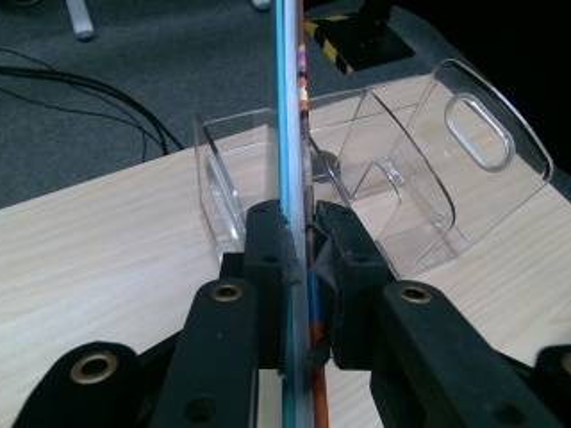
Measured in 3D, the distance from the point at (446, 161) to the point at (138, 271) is 12.6 in.
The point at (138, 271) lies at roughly 14.0 in from the camera.
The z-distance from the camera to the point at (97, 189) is 15.6 in.
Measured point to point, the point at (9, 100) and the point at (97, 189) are 45.0 in apart.
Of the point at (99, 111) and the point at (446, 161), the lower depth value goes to the point at (446, 161).
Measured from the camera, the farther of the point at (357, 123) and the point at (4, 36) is the point at (4, 36).
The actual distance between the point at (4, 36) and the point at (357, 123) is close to 62.5 in.
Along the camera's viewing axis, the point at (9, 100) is 48.1 in out.
